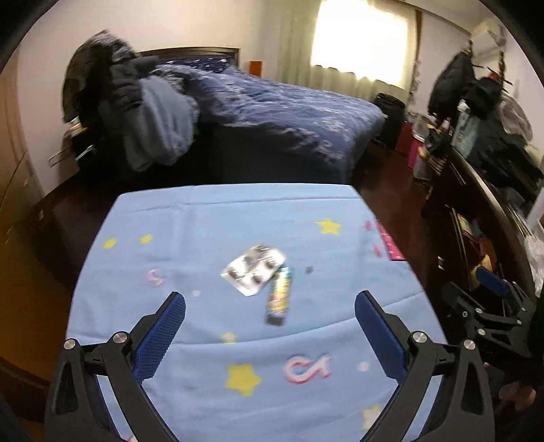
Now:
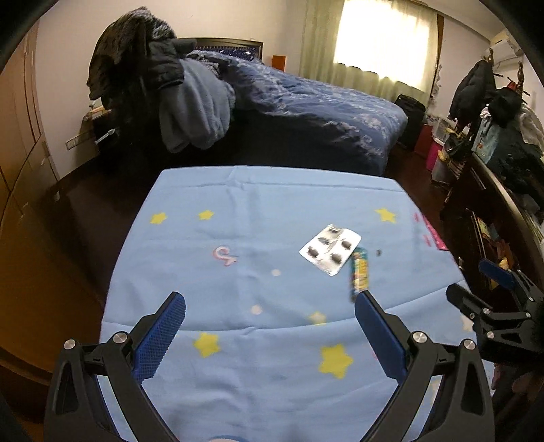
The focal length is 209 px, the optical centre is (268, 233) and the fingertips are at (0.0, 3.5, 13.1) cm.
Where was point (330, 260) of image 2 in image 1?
[251, 281]
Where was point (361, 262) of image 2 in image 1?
[282, 282]
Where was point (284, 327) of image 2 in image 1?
[197, 343]
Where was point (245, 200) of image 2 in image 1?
[182, 222]
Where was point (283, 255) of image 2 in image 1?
[205, 276]
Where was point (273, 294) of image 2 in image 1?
[190, 313]
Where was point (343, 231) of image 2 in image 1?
[269, 250]
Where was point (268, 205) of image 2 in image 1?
[203, 226]
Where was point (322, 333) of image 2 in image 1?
[231, 352]
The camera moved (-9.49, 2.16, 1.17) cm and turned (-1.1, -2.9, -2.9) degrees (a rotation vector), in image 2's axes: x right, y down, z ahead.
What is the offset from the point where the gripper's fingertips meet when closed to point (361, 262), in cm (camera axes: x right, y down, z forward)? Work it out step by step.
Match in image 1: (282, 282)
Lens distortion: too large to triangulate
Depth by eye ≈ 25.7 cm
Right of the camera ≈ 12.4 cm
Down from the camera ≈ 3.8 cm
From the fingertips = (right, down, depth) - fingertips = (12.4, 3.8, 25.7) - (0.0, 3.5, 13.1) = (12.4, 0.3, 12.6) cm
Between the fingers? no
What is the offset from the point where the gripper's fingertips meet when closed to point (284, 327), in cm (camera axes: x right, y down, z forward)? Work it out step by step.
Match in image 1: (197, 343)
Lens distortion: too large to triangulate
Depth by eye ≈ 20.2 cm
Right of the camera ≈ 1.6 cm
Down from the camera ≈ 9.7 cm
From the fingertips = (right, down, depth) - fingertips = (1.6, 9.7, 20.2) - (0.0, 3.5, 13.1) = (1.6, 6.2, 7.1) cm
Between the fingers? no
